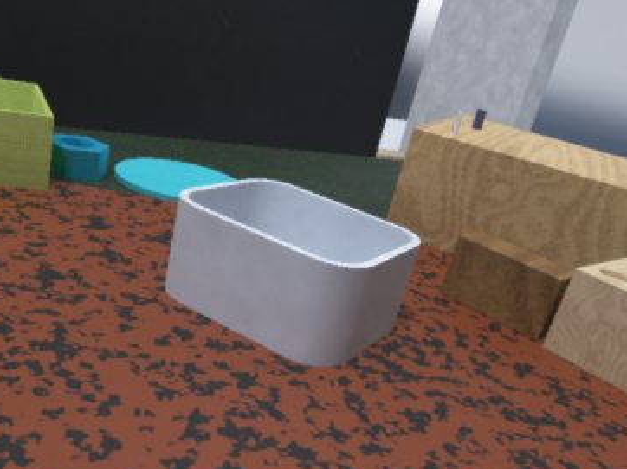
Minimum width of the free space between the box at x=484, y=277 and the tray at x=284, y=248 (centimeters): 6.4 centimeters
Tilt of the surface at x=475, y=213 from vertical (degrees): 0°
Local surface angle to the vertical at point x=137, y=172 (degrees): 90°
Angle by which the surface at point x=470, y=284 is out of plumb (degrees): 0°
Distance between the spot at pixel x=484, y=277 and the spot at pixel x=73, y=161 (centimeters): 27.6 centimeters
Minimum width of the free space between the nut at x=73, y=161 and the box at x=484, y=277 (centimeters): 24.3 centimeters
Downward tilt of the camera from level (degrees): 17°
